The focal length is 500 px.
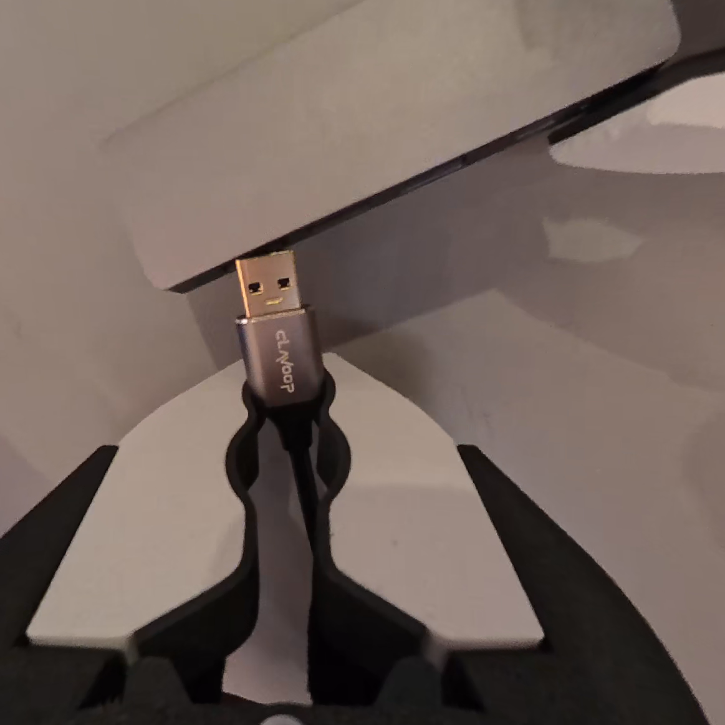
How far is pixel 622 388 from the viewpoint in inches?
6.25

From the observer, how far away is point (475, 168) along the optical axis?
15.4 centimetres

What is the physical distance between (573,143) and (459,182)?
0.052 m

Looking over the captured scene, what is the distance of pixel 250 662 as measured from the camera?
0.503 feet

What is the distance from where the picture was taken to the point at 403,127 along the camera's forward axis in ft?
0.325

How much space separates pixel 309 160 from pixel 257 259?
2.1 cm

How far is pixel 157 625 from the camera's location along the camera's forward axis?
0.058 metres

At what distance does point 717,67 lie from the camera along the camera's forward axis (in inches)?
3.47

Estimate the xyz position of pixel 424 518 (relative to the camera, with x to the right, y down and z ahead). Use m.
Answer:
(0.009, 0.025, 0.080)

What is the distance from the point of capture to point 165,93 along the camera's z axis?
14.7cm

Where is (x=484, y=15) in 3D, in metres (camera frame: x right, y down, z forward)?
(0.019, -0.060, 0.097)

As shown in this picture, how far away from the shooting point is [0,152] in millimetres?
143

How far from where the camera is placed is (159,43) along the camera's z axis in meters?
0.146

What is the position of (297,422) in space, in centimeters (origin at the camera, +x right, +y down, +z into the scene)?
(-1.6, 1.4, 11.4)
